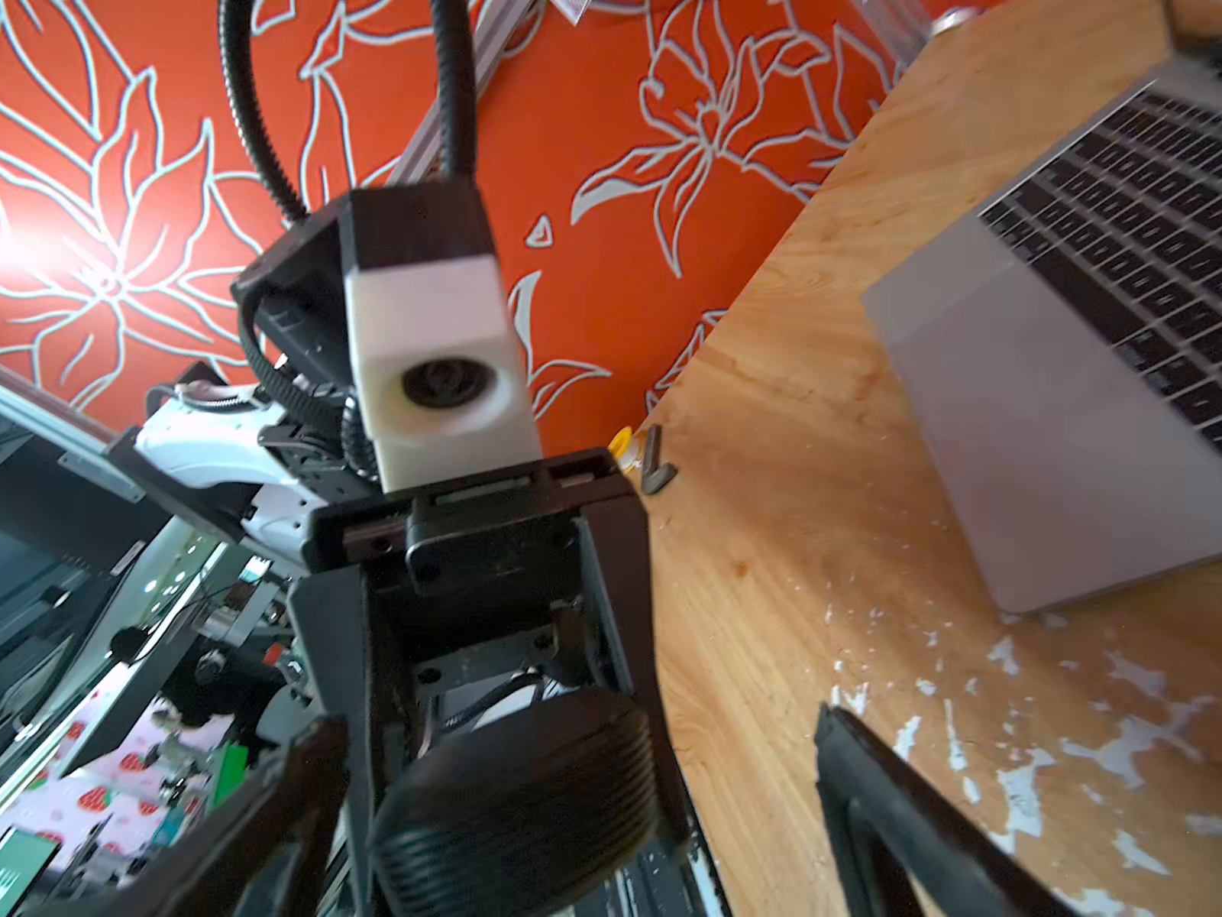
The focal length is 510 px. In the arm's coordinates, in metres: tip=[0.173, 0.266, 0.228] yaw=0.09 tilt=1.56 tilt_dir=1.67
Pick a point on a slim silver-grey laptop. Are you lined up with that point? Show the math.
Slim silver-grey laptop: at (1105, 329)
Where the gripper would land, going straight down: (594, 744)
Offset right in the image: about 0.185 m
Offset up in the image: about 0.208 m
Image right, in the arm's axes = (cos(yaw), sin(yaw)) = (cos(0.09), sin(0.09)) = (0.996, 0.090)
Image up, in the arm's axes = (-sin(yaw), cos(yaw)) = (-0.090, 0.996)
Move = offset right * image right + offset up * image up = 0.185 * (0.996, 0.090) + 0.208 * (-0.090, 0.996) = (0.166, 0.224) m
Goal = tip + move = (0.173, 0.266) + (0.166, 0.224) = (0.339, 0.490) m
Length of the move = sqrt(0.166^2 + 0.224^2) = 0.279 m
Lined up (within 0.02 m)? 0.279 >= 0.02, so no
